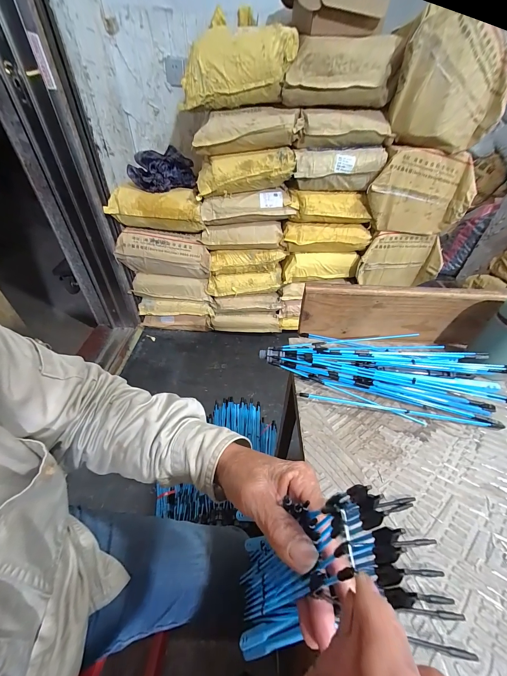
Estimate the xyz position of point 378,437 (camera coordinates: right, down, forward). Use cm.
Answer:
(15.3, 12.2, 31.3)

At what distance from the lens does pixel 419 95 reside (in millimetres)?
892

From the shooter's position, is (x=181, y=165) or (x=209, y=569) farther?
(x=181, y=165)

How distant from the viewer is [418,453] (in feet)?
0.988

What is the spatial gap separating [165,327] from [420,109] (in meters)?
1.507

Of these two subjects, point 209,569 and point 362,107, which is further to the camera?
point 362,107

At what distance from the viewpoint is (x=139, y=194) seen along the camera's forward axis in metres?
1.098

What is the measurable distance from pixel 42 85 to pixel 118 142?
347 millimetres

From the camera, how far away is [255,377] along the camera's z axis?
4.406 feet

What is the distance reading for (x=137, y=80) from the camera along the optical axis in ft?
3.919

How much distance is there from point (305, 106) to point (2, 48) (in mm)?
986

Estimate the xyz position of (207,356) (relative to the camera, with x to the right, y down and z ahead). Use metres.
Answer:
(-0.261, 0.104, 1.434)

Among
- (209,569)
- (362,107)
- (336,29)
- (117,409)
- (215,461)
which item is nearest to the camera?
(215,461)

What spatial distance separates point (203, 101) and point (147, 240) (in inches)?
23.21

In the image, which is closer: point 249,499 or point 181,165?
point 249,499

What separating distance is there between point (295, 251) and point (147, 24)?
3.637ft

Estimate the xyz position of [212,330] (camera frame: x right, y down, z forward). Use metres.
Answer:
(-0.252, -0.043, 1.553)

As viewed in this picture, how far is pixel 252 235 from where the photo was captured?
1.242m

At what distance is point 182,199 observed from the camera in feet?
3.755

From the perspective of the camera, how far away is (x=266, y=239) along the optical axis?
124.5 cm

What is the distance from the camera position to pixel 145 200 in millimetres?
1090

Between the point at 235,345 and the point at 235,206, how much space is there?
2.505 ft

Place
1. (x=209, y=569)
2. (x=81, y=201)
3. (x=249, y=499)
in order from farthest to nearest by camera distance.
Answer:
(x=81, y=201), (x=209, y=569), (x=249, y=499)
